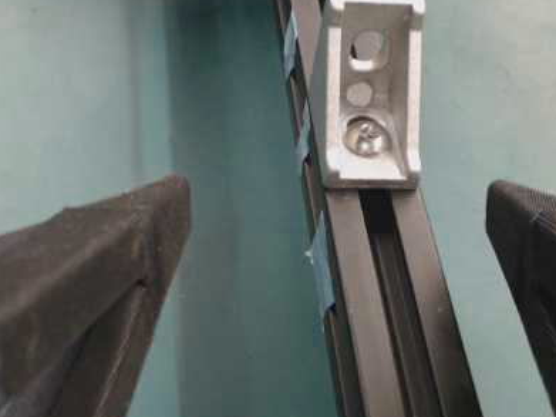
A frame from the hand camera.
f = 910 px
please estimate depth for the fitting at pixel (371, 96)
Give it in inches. Depth: 7.2 in.
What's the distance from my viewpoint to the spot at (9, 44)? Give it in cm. Approximately 24.2 cm.
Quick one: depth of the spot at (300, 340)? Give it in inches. It's roughly 7.5 in from the lens.
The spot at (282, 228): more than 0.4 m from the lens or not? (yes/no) no
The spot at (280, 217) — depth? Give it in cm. About 21.3 cm.
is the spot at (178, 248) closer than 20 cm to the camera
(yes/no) yes
